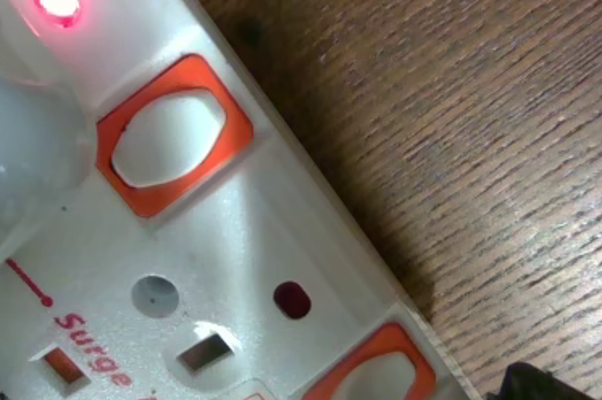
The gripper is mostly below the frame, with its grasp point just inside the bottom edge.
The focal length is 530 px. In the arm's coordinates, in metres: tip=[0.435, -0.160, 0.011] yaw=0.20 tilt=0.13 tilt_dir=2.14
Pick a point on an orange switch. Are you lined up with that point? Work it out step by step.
Orange switch: pixel (380, 381)
Where the gripper would land: (247, 385)
Offset right in the image ≈ 0.022 m
Offset up in the image ≈ 0.005 m
Image right, in the arm's axes = (cos(yaw), sin(yaw)) = (cos(0.20), sin(0.20)) = (0.980, 0.199)
Image up, in the arm's axes = (-sin(yaw), cos(yaw)) = (-0.199, 0.980)
Move = offset right · image right + offset up · image up = 0.022 · (0.980, 0.199) + 0.005 · (-0.199, 0.980) = (0.021, 0.009) m
Target = tip + move = (0.435, -0.160) + (0.021, 0.009) = (0.456, -0.151) m
Length of the move = √(0.021² + 0.009²) = 0.023 m
Lined up (within 0.02 m)? 0.023 ≥ 0.02, so no
